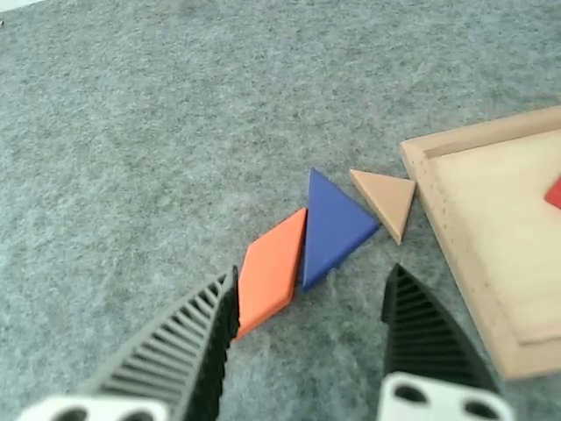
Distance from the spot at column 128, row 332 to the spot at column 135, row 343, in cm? roughly 10.8 centimeters
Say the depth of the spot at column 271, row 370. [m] Maybe 0.170 meters.
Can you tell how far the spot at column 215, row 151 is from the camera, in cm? I'd say 23.7 centimeters.
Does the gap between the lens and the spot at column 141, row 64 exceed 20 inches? no
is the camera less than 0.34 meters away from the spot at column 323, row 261 yes
